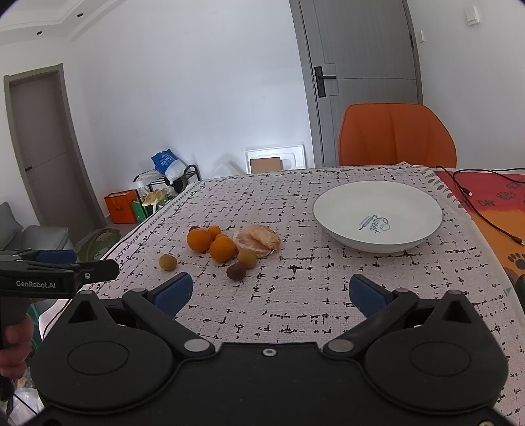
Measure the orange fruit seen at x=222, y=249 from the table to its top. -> It stands 3.0 cm high.
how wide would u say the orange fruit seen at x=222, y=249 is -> That'd be about 3.4 cm.
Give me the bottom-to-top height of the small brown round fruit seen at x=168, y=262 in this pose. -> I'd say 1.9 cm.
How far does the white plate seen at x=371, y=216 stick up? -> It stands 3.7 cm high.
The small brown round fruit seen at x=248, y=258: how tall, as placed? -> It stands 1.9 cm high.
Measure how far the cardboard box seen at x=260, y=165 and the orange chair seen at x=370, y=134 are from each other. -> Approximately 118.3 cm.
